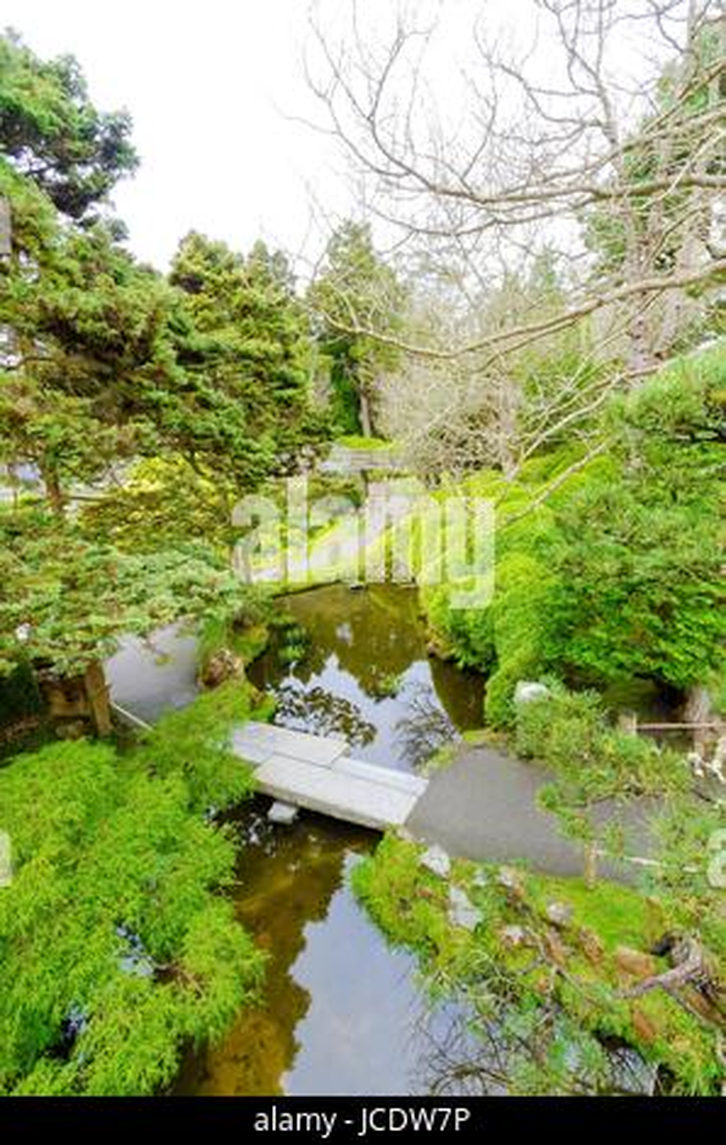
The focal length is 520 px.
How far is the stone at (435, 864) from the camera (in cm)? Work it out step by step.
Edge pixels: (421, 853), (449, 874)
Real size ≈ 32.4 cm
Apparent size = sqrt((449 - 421)^2 + (874 - 853)^2) = 35 px
Depth = focal length * real size / apparent size = 520 * 32.4 / 35 = 481.4 cm
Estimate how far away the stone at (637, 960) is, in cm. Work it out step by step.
Edge pixels: (613, 955), (656, 968)
Real size ≈ 33.4 cm
Apparent size = sqrt((656 - 613)^2 + (968 - 955)^2) = 45 px
Depth = focal length * real size / apparent size = 520 * 33.4 / 45 = 386.0 cm
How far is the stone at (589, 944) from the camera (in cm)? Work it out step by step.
Edge pixels: (581, 928), (602, 963)
Real size ≈ 31.5 cm
Apparent size = sqrt((602 - 581)^2 + (963 - 928)^2) = 41 px
Depth = focal length * real size / apparent size = 520 * 31.5 / 41 = 399.5 cm
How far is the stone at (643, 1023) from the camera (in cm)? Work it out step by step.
Edge pixels: (632, 1008), (653, 1042)
Real size ≈ 27.5 cm
Apparent size = sqrt((653 - 632)^2 + (1042 - 1008)^2) = 40 px
Depth = focal length * real size / apparent size = 520 * 27.5 / 40 = 357.5 cm
